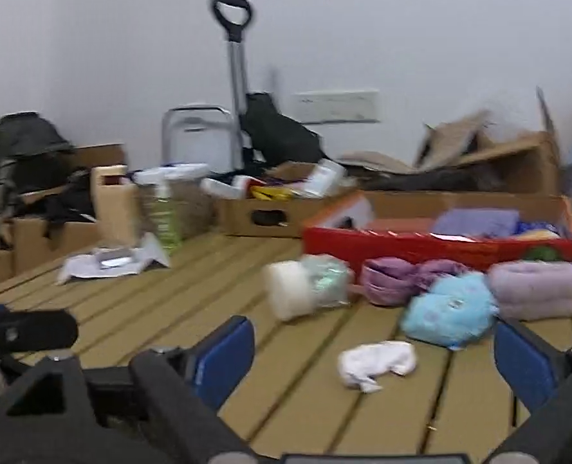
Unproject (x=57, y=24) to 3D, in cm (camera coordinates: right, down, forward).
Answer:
(-103.1, -86.2, 177.1)

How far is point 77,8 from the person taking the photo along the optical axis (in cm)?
170.4

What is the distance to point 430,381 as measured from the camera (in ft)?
1.193

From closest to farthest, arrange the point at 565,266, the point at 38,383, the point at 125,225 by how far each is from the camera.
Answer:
the point at 38,383 → the point at 565,266 → the point at 125,225

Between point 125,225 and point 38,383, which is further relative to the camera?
point 125,225

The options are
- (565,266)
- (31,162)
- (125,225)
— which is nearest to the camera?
(565,266)

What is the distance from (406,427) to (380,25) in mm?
1186

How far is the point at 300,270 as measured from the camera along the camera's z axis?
49.6 cm

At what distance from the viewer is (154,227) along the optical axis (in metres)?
0.845

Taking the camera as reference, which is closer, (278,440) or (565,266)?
(278,440)

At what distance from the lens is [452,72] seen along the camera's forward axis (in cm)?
118.6

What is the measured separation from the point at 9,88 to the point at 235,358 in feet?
7.015

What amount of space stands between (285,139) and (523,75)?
0.652 meters

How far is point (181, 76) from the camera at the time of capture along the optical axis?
156.3cm

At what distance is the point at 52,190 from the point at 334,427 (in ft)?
5.249

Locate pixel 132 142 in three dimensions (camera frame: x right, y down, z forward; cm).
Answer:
(-58.5, -32.7, 172.3)

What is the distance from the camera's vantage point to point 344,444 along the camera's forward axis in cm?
30.5

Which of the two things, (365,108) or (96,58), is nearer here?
(365,108)

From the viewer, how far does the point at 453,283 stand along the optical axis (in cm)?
43.9

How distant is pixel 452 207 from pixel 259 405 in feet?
1.595

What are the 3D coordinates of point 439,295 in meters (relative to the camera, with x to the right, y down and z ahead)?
(0.144, 0.061, 0.435)

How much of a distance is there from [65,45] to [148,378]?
208.4cm

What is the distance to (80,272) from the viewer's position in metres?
0.726
